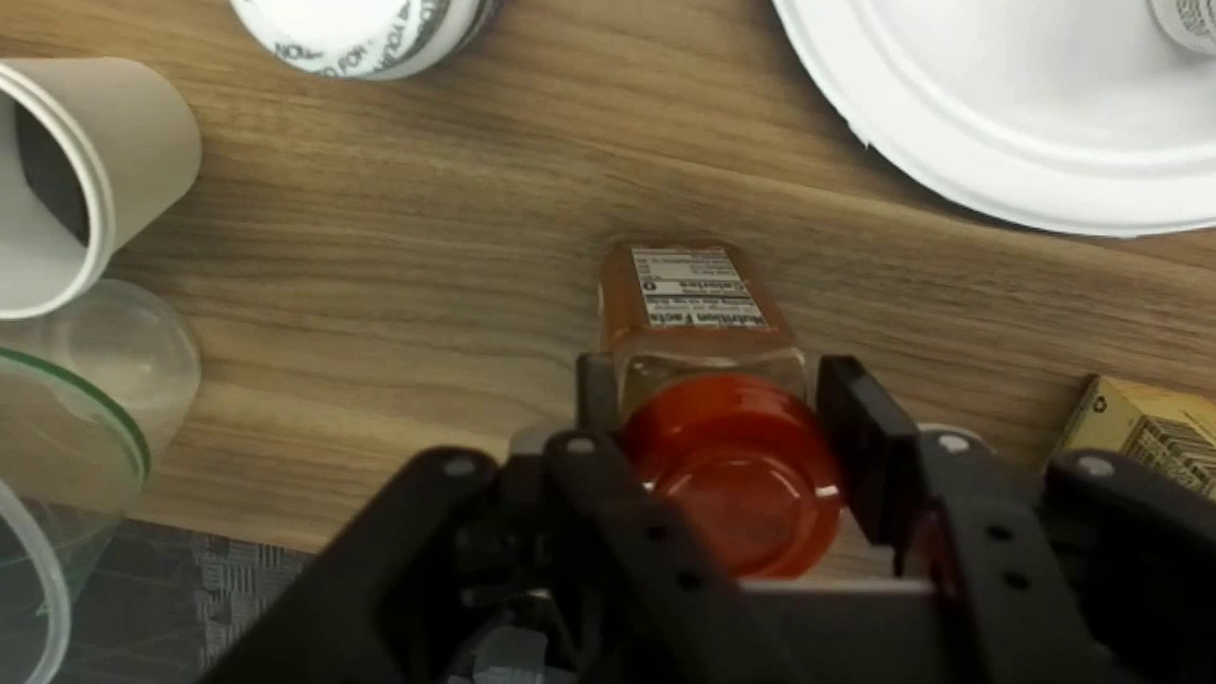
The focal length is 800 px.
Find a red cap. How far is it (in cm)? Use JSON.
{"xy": [728, 452], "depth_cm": 14.2}
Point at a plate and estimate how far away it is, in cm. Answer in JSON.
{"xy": [990, 57], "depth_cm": 21.2}
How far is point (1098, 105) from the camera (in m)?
0.214
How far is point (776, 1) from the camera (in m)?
0.197
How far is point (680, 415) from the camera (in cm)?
14.6
